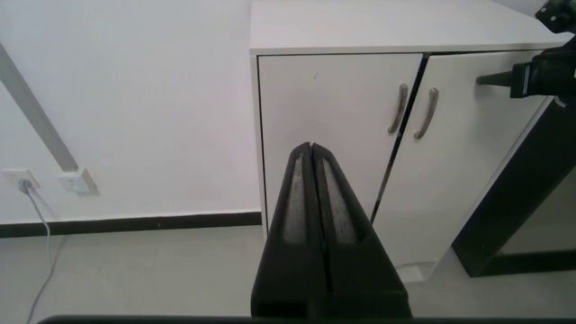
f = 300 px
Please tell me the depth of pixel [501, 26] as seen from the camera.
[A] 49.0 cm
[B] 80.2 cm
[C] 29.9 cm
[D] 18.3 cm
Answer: A
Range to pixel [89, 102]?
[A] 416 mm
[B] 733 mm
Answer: B
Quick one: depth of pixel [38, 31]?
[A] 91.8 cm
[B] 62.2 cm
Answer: B
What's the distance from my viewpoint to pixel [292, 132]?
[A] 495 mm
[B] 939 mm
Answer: A
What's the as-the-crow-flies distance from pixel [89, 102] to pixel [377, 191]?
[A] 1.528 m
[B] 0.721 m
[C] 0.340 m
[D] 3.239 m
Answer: B
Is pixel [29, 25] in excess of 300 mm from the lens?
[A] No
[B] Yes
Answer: B
